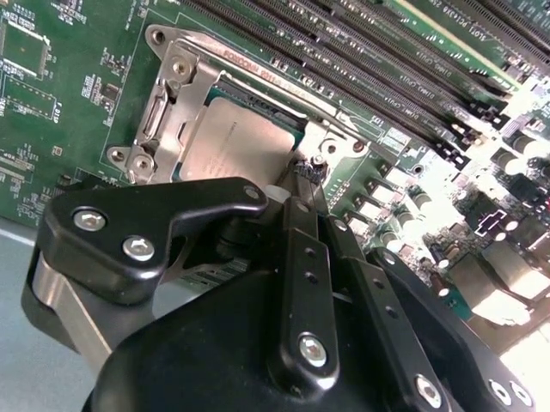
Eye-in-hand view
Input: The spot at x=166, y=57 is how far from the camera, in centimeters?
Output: ~12.9 centimeters
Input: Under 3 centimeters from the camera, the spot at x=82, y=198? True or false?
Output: false
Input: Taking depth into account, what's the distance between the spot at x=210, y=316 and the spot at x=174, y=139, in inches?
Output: ~3.7 inches
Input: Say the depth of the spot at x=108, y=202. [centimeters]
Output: ~7.9 centimeters
